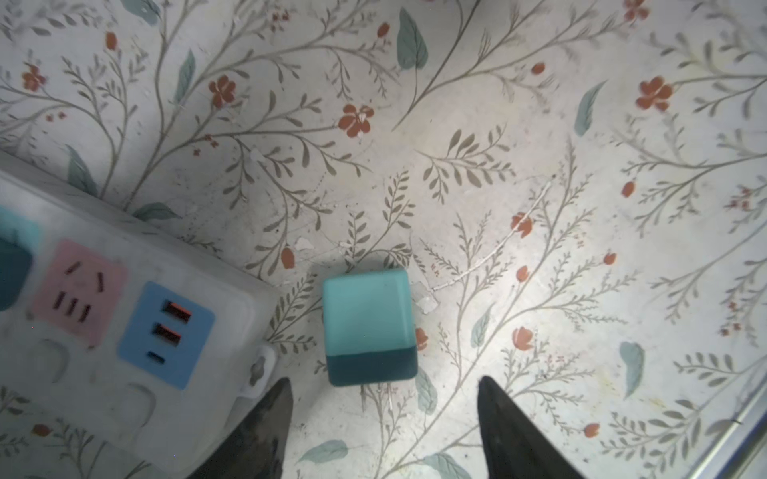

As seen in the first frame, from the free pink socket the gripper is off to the right.
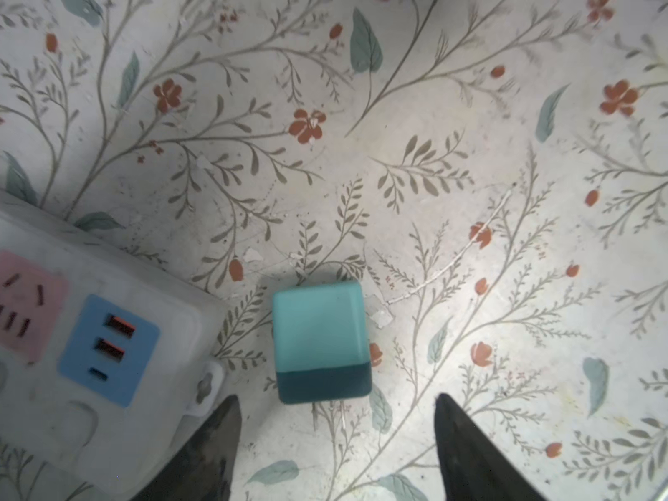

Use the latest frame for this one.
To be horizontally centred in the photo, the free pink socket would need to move right.
